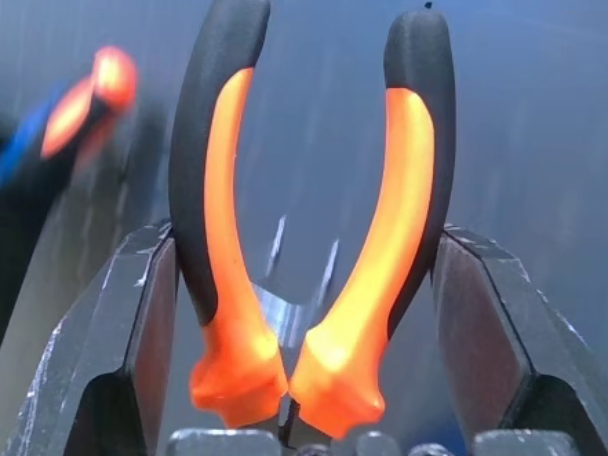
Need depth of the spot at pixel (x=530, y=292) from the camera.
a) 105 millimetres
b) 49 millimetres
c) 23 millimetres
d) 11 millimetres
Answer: a)
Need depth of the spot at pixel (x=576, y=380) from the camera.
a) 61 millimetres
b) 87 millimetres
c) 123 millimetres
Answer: b)
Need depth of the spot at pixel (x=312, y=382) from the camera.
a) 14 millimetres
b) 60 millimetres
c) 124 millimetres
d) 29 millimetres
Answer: c)
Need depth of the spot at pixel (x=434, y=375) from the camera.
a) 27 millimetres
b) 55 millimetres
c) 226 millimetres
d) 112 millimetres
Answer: c)
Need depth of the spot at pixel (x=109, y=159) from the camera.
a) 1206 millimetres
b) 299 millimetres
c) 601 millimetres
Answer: b)
